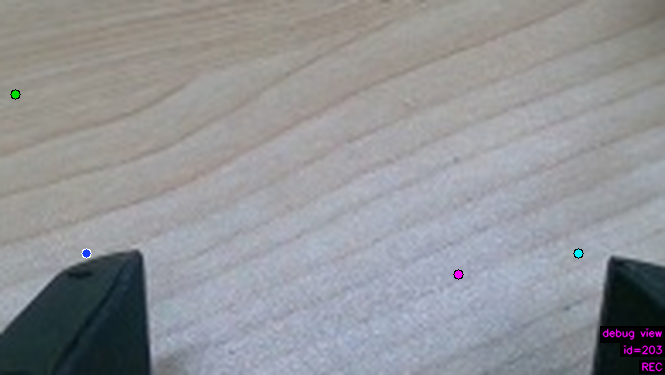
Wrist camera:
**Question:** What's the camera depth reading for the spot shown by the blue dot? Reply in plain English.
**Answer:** From the lens, the spot shown by the blue dot is about 118 mm away.

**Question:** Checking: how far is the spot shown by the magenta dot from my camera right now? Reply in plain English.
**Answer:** From the lens, the spot shown by the magenta dot is about 119 mm away.

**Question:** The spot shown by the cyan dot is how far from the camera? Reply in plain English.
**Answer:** The depth at the spot shown by the cyan dot is 122 mm.

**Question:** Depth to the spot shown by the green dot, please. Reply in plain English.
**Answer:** Seen from the camera, the spot shown by the green dot lies at a depth of 136 mm.

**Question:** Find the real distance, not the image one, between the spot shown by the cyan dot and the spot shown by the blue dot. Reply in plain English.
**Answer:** The spot shown by the cyan dot and the spot shown by the blue dot are 80 mm apart.

